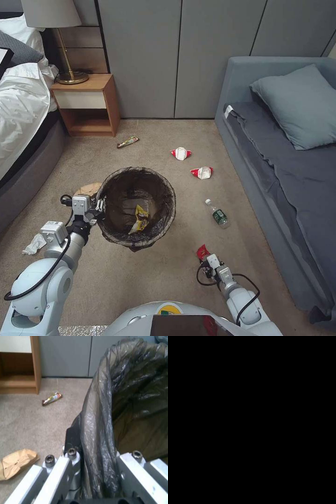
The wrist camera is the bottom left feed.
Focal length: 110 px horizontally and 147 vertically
- Is the point at column 0, row 424 less than 300 mm away from where the picture was taken? True or false?
- False.
- If I'm looking through this camera, how far away is the point at column 11, row 490?
- 470 mm.
- Distance of the crumpled brown paper bag located at column 12, row 464 from the lens?
- 485 mm.
- Is it the case that the point at column 53, row 361 lies farther from the camera than the point at column 47, row 435? True or false?
- True.
- Range to the point at column 72, row 384?
- 1193 mm.
